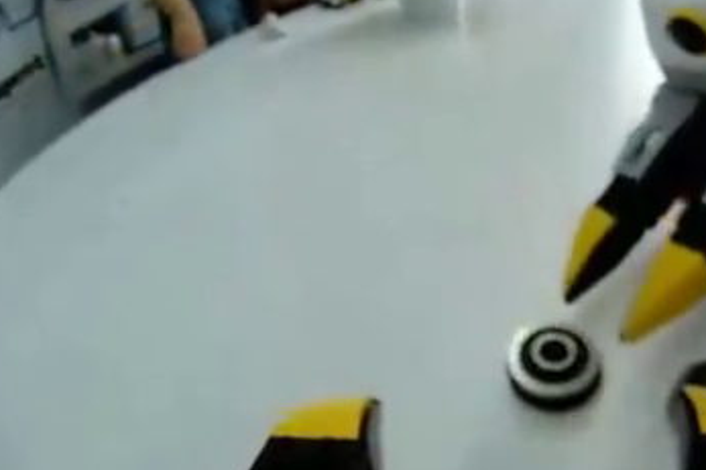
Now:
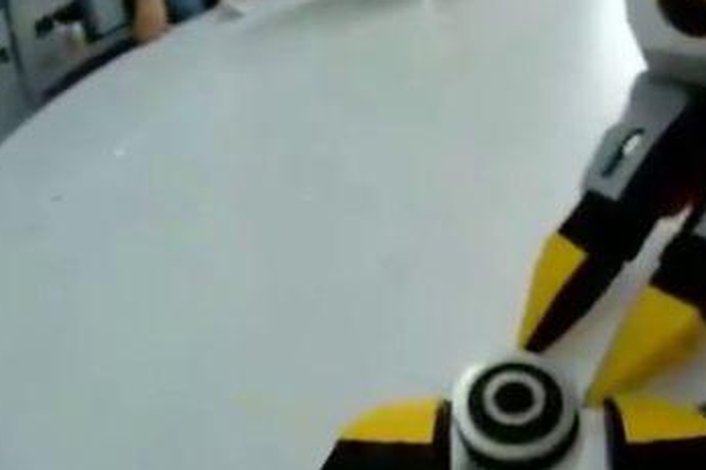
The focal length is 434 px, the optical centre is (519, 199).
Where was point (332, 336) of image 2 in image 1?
[405, 307]
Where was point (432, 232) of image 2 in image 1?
[485, 228]
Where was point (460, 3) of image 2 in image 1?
[496, 27]
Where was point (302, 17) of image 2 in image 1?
[343, 38]
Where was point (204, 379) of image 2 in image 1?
[290, 344]
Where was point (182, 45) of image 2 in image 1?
[225, 63]
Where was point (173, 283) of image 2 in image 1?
[255, 269]
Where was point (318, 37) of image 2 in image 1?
[365, 59]
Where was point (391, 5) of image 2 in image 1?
[430, 28]
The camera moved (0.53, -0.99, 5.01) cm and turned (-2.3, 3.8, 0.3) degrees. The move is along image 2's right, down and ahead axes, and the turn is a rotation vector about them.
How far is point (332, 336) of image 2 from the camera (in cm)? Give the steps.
Same point in image 1: (405, 307)
Lens distortion: too large to triangulate
Estimated depth ≈ 16.9 cm
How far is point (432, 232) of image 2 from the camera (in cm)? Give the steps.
Same point in image 1: (485, 228)
Lens distortion: small
Without the rotation = (485, 228) rotated by (2.3, -3.8, -0.3) degrees = (456, 211)
Parallax in x = 456 − 432 = 24 px
Pixels from centre = 456 − 519 = -63 px
Depth = (focal length × move right − pixels from centre × move ahead) / parallax = (434 × 0.53 − (-63) × 5.01) / 24 = (230.02 − (-315.63)) / 24 = 545.65 / 24 = 22.7 cm
